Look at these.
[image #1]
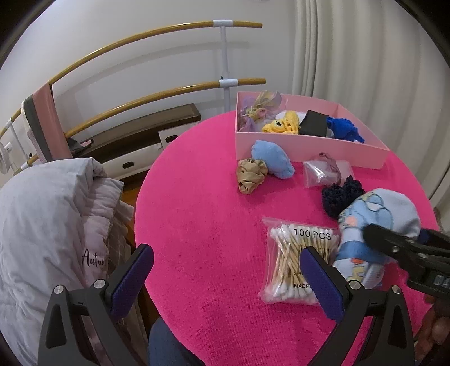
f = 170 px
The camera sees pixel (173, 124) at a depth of one hundred eight centimetres.
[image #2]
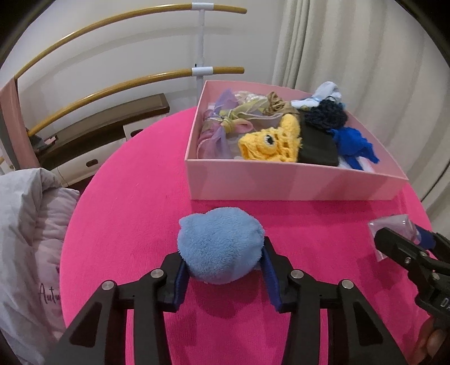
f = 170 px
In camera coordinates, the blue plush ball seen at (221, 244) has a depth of eight centimetres.
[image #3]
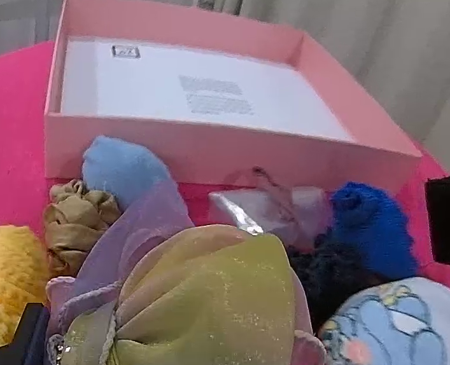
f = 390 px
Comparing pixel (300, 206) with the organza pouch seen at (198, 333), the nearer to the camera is the organza pouch seen at (198, 333).
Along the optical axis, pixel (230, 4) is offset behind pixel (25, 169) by one hundred twenty-eight centimetres.
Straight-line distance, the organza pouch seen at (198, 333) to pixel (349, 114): forty-four centimetres.
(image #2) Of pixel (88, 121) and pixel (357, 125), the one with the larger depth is pixel (88, 121).
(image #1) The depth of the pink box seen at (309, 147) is twenty-two centimetres.
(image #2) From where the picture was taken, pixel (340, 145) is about twenty centimetres away.
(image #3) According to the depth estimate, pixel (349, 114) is forty-eight centimetres from the camera.
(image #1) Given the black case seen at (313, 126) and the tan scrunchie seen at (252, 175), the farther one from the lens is the black case.
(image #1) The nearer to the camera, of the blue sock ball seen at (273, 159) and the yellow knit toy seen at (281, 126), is the blue sock ball.
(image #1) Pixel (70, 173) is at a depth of thirty-six centimetres.
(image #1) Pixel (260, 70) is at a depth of one hundred twenty-six centimetres.
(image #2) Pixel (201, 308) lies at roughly ten centimetres from the camera.
